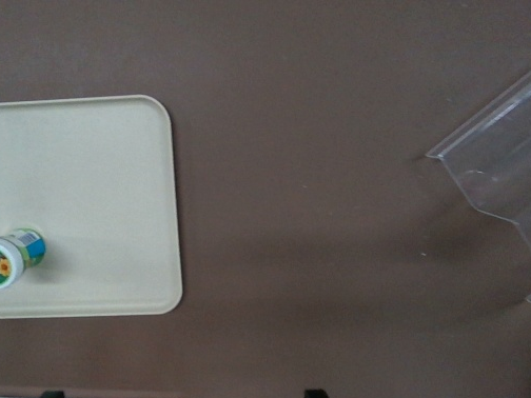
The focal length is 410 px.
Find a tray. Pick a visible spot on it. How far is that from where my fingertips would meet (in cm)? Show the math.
Where the fingertips would meet: at (186, 392), depth ≈ 15.5 cm
Tray: at (93, 178), depth ≈ 49.6 cm
Ahead = object depth − fingertip depth = 49.6 − 15.5 = 34.1 cm
Right of the fingertips ≈ -13.6 cm
Down from the fingertips ≈ -14.5 cm
Total distance = √(ahead² + right² + down²) = √(34.1² + (-13.6)² + (-14.5)²) = 39.5 cm
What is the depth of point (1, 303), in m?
0.543
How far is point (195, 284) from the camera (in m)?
0.530
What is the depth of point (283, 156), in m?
0.484
